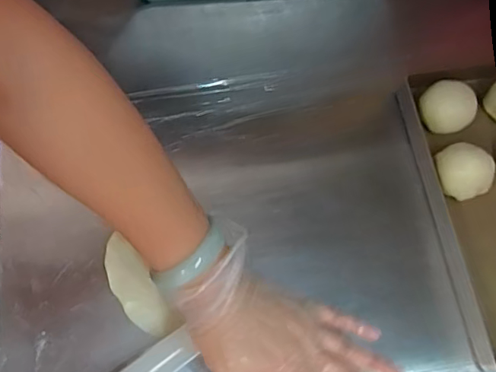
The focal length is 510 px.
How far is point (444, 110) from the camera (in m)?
0.467
